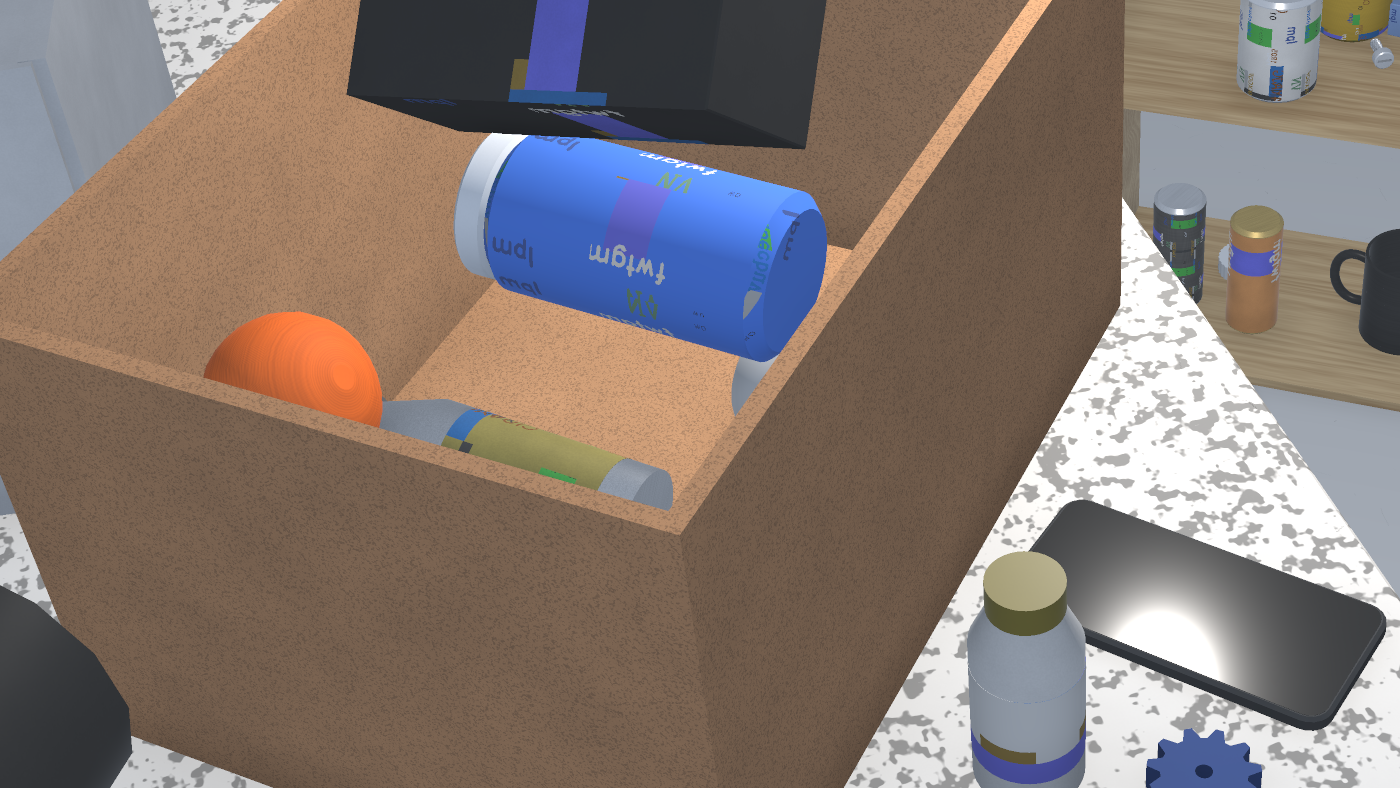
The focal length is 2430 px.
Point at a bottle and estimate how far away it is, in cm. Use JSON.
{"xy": [1027, 678], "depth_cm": 88.2}
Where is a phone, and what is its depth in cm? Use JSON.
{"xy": [1211, 615], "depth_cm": 98.3}
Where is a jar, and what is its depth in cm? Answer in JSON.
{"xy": [643, 240], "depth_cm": 99.6}
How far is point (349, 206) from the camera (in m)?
1.072
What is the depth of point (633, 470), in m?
0.940
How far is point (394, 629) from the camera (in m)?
0.857
